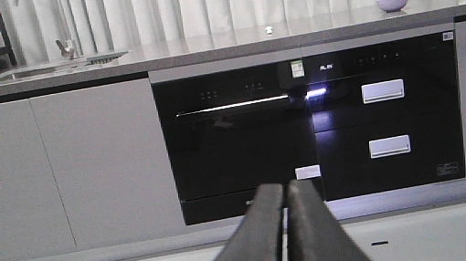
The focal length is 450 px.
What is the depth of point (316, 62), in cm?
171.3
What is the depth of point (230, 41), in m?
1.828
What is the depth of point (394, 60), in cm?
172.4
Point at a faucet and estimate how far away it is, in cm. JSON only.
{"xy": [67, 47], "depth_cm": 213.0}
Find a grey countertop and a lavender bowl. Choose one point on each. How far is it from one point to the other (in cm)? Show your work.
Grey countertop: pixel (229, 45), depth: about 174.1 cm
Lavender bowl: pixel (394, 2), depth: about 179.5 cm
Difference in the image plane: about 66.8 cm
Depth difference = 179.5 - 174.1 = 5.4 cm
Total distance = sqrt(difference in the image plane^2 + depth difference^2) = sqrt(66.8^2 + 5.4^2) = 67.0 cm
